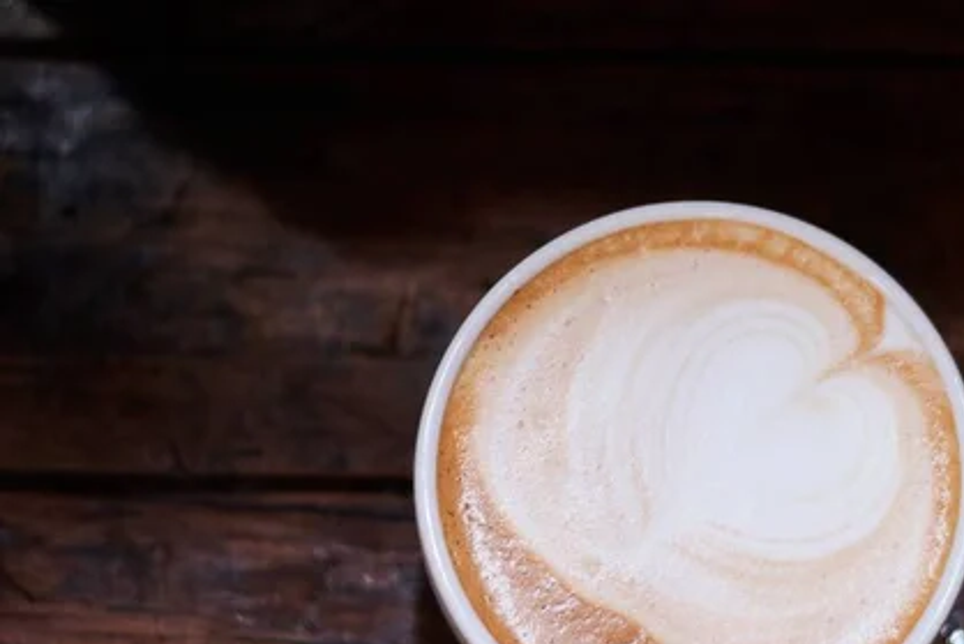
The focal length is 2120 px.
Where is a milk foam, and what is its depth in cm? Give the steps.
Pixel: (718, 462)
Edge pixels: (496, 319), (925, 596)
Size in the image = √((925 − 496)² + (596 − 319)²) = 511 px
True size ≈ 8.9 cm
Distance from the camera = focal length × true size ÷ size in the image = 2120 × 8.9 ÷ 511 = 36.9 cm
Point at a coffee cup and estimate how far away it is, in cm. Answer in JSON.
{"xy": [706, 458], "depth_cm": 37.1}
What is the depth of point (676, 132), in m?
0.43
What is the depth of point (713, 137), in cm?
43.4
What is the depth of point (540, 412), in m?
0.37
